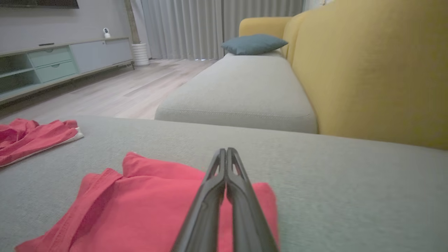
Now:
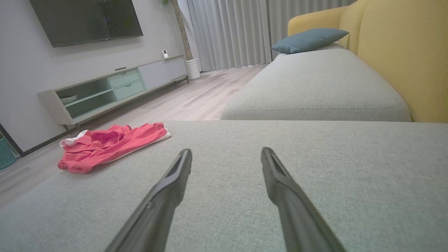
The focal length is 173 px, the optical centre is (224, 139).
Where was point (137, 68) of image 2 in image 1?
[68, 46]
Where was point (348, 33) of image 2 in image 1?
[287, 43]
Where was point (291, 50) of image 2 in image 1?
[237, 52]
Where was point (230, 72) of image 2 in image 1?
[182, 64]
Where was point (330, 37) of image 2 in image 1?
[272, 44]
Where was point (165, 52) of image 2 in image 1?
[106, 31]
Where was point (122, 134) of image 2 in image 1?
[24, 132]
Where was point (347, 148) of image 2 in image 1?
[244, 157]
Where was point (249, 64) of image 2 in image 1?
[202, 58]
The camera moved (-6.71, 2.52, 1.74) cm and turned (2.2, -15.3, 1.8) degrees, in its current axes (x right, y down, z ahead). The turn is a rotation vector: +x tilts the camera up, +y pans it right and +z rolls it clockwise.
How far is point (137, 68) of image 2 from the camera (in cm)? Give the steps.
Same point in image 1: (68, 46)
Lens distortion: too large to triangulate
Estimated depth ≈ 224.7 cm
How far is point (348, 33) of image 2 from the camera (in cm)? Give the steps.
Same point in image 1: (287, 43)
Lens distortion: small
Corrected for the turn = (287, 43) rotated by (-2.2, 15.3, -1.8) degrees = (341, 35)
Parallax in x = 341 − 348 = -7 px, too small to triangulate
Estimated depth ≈ 131.8 cm
